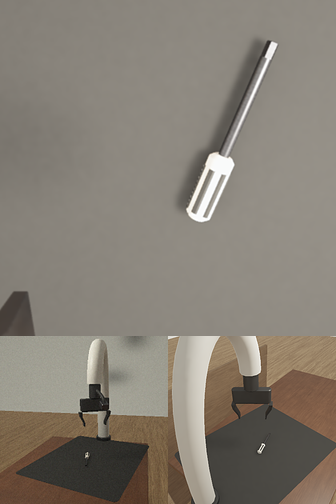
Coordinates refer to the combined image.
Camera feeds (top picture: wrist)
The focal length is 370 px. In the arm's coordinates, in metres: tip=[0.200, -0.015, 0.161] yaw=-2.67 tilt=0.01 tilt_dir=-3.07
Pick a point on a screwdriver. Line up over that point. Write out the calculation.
Screwdriver: at (221, 160)
Spot straight below the gripper: (161, 160)
Offset right in the picture ≈ 0.039 m
Offset up in the picture ≈ 0.005 m
Picture right, in the arm's axes = (cos(yaw), sin(yaw)) = (cos(-2.67), sin(-2.67)) = (-0.891, -0.454)
Picture up, in the arm's axes = (-sin(yaw), cos(yaw)) = (0.454, -0.891)
Move = offset right · picture right + offset up · picture up = 0.039 · (-0.891, -0.454) + 0.005 · (0.454, -0.891) = (-0.032, -0.022) m
Target = tip + move = (0.200, -0.015) + (-0.032, -0.022) = (0.168, -0.037) m
Distance to move = √((-0.032)² + (-0.022)²) = 0.039 m
Already lined up (within 0.02 m)? 0.039 ≥ 0.02, so no
